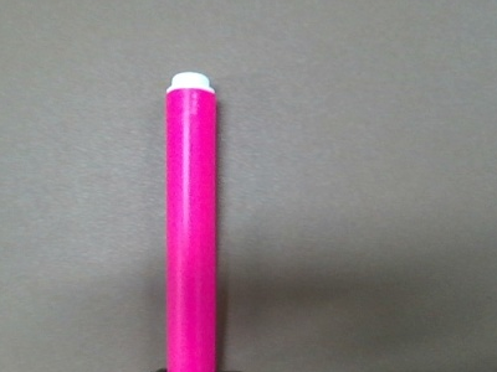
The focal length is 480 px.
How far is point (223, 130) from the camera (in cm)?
14.7
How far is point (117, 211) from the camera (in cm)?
14.8
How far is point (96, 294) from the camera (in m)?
0.151
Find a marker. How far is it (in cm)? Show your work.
Pixel: (189, 96)
Opposite edges: (167, 288), (215, 288)
Size in the image = 215 - 167 = 48 px
Actual size ≈ 1.4 cm
Depth = focal length · actual size / size in the image = 480 · 1.4 / 48 = 14.0 cm
